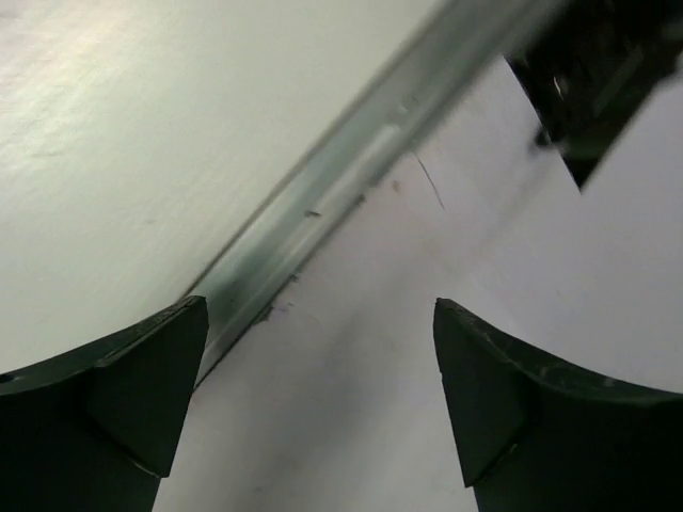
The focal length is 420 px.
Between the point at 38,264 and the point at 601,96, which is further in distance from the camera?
the point at 601,96

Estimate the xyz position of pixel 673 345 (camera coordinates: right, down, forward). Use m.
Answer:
(0.334, 0.083, 0.407)

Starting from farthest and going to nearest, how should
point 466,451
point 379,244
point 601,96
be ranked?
point 601,96
point 379,244
point 466,451

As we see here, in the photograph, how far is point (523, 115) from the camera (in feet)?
0.93

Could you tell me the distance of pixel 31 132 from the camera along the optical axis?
185 mm

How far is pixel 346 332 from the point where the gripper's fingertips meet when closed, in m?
0.11

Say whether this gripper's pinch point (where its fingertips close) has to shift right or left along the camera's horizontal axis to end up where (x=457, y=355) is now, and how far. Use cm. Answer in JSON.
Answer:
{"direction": "right", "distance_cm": 4.1}

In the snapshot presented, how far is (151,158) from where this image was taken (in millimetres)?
205

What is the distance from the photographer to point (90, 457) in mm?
80

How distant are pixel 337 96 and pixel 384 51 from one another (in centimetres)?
4.0

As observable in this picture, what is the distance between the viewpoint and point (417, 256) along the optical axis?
27.0 cm

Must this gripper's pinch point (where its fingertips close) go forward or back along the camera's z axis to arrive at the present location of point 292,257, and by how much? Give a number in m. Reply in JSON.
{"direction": "forward", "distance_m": 0.091}

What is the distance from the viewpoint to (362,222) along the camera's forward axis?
0.824 ft

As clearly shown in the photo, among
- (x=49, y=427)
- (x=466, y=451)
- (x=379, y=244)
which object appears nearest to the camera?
(x=49, y=427)

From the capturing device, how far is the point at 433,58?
0.25m

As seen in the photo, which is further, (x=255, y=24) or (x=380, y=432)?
(x=380, y=432)

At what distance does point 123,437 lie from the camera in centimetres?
9.2

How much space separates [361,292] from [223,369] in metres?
0.09

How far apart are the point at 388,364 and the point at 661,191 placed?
0.944ft

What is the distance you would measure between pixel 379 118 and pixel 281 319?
13.0 cm

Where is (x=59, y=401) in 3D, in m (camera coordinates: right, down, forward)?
(-0.047, 0.024, 0.072)

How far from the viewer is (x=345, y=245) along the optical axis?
24.9cm

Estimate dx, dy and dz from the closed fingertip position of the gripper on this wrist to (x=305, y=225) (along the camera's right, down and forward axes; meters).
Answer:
(-0.011, -0.036, 0.091)

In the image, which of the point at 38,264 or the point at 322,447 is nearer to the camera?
the point at 38,264

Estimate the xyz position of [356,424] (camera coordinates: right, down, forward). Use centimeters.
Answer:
(1.5, 10.8, 27.5)

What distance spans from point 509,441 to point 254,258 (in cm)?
17.4

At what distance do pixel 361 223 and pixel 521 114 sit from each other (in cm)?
13.9
